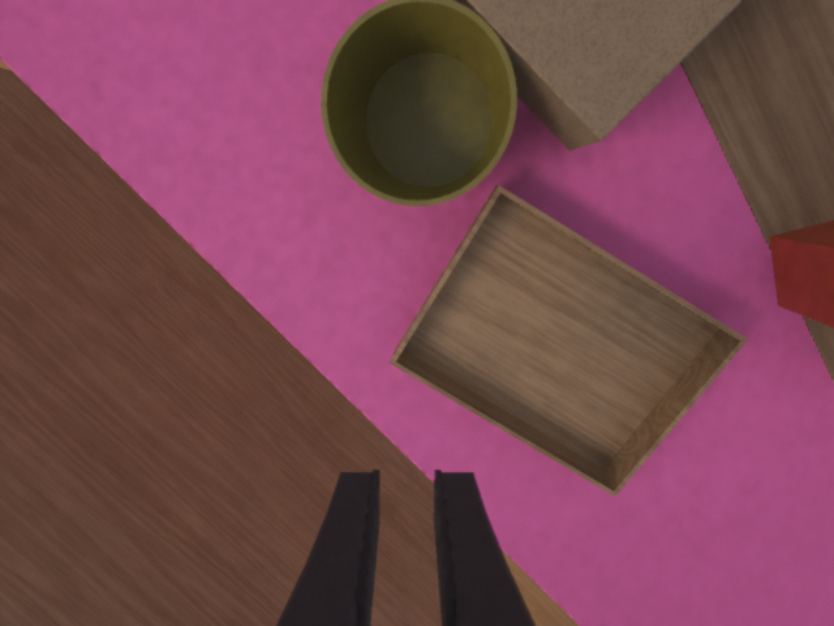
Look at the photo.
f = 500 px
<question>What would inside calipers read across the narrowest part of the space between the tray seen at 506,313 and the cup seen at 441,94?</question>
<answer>7mm.</answer>
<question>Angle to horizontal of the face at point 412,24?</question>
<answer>86 deg.</answer>
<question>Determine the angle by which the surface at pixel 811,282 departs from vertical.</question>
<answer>0 deg.</answer>
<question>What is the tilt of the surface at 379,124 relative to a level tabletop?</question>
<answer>0 deg.</answer>
